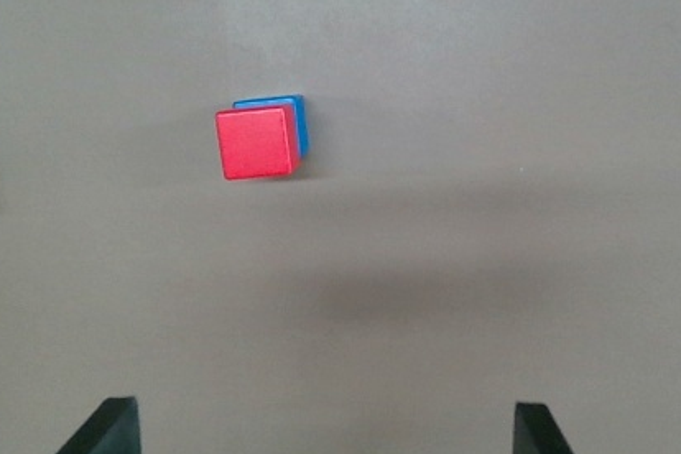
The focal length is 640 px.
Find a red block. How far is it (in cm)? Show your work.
Position in the image: (259, 138)
Opposite edges: (254, 108), (261, 176)
Span in the image = √((261 - 254)² + (176 - 108)²) = 68 px
True span ≈ 4.7 cm
Distance from the camera = focal length · true span / span in the image = 640 · 4.7 / 68 = 44.2 cm
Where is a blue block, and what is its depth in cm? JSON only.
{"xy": [268, 99], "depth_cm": 49.6}
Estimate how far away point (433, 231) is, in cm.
55.6
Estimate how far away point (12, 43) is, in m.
0.535
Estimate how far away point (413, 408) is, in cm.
58.6
